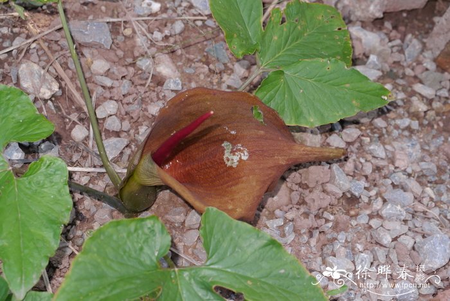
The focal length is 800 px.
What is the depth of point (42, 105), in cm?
48.8
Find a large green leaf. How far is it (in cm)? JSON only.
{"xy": [320, 92], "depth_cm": 47.5}
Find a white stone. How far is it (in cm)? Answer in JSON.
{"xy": [36, 81], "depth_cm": 49.5}
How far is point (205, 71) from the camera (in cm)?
53.3
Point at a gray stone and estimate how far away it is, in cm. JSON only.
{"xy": [91, 33], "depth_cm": 52.0}
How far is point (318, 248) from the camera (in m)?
0.486
